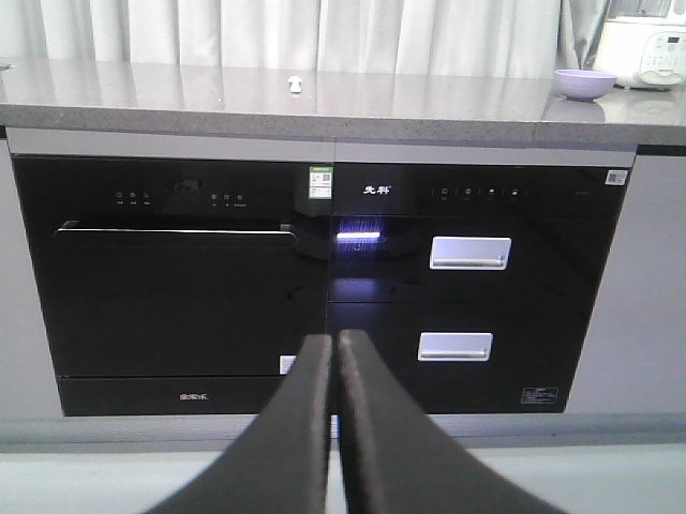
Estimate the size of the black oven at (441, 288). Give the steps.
Physical size: about 57.5 cm
Endpoints: (329, 287), (596, 290)
Apparent size = sqrt((596 - 329)^2 + (290 - 287)^2) = 267 px
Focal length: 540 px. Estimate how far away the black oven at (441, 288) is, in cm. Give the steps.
Depth = focal length * physical size / apparent size = 540 * 57.5 / 267 = 116.3 cm
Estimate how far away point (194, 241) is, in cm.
105.1
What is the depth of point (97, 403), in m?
1.224
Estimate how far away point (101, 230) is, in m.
1.025
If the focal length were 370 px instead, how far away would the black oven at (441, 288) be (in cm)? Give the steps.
Depth = focal length * physical size / apparent size = 370 * 57.5 / 267 = 79.7 cm
